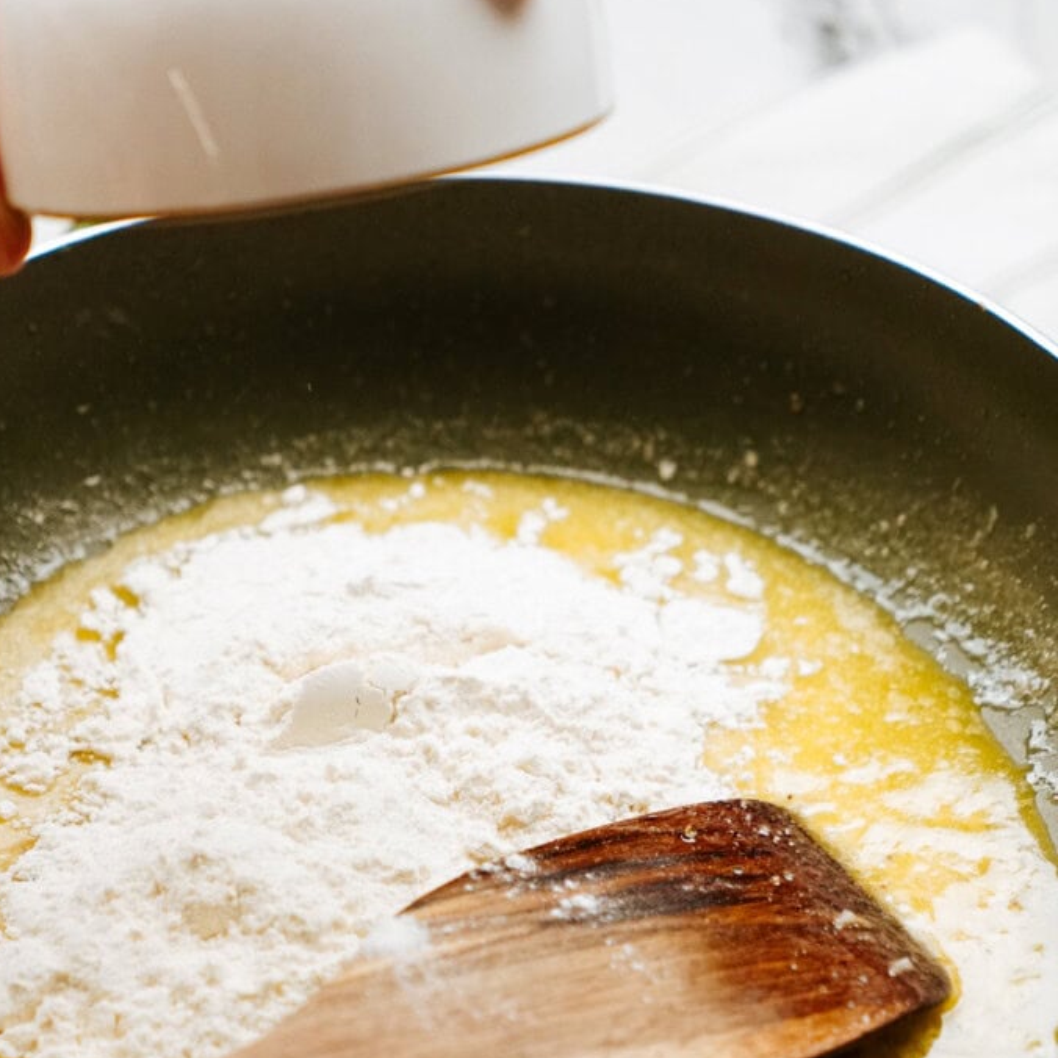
Operator: I'd like the distance from the camera to the white ceramic bowl. Answer in millimetres. Number only.
Robot: 407
Operator: Is the surface at column 561, row 654 set back farther from the camera than the wooden spatula head? Return a boolean.
Robot: True
Operator: Compute the depth of the surface at column 434, row 770 in camera coordinates. Answer in millimetres. Number only.
Robot: 507
Operator: Is the surface at column 536, row 816 in excess of 300 millimeters from the lens? Return a boolean.
Robot: True
Operator: Distance of the surface at column 60, row 983 from the lens (millimetres)? Number only.
Robot: 475
Operator: What distance is there between the surface at column 434, row 770 and the white ceramic bowl @ column 269, row 32 (millimetres)? Number only.
Robot: 161
